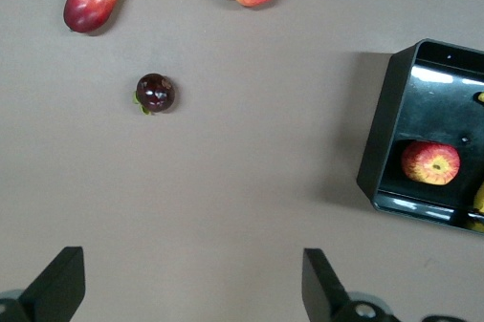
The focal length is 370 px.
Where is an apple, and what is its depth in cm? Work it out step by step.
Location: (429, 161)
Opposite edges: (426, 183), (434, 142)
Span in pixels = sqrt((434 - 426)**2 + (183 - 142)**2) = 42 px
Real span ~ 6.3 cm
Depth = focal length * real span / span in pixels = 370 * 6.3 / 42 = 55.5 cm
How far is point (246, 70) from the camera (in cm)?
60.1
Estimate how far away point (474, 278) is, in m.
0.622
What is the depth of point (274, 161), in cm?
61.6
